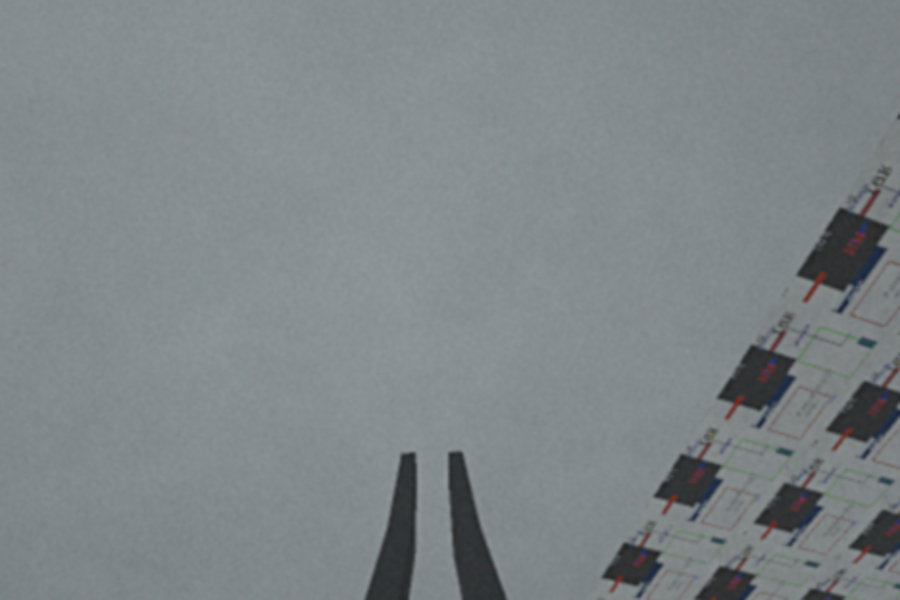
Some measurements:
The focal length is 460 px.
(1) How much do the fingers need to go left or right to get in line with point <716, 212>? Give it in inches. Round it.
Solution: Should be 5 in to the right.
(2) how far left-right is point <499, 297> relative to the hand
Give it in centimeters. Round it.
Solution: Best guess: 3 cm to the right.
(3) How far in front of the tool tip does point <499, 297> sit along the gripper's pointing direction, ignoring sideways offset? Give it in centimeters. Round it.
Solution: 12 cm ahead.
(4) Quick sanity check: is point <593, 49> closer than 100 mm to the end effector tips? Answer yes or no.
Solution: No.
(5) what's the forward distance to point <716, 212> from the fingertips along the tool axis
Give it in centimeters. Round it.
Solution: Point <716, 212>: 12 cm.
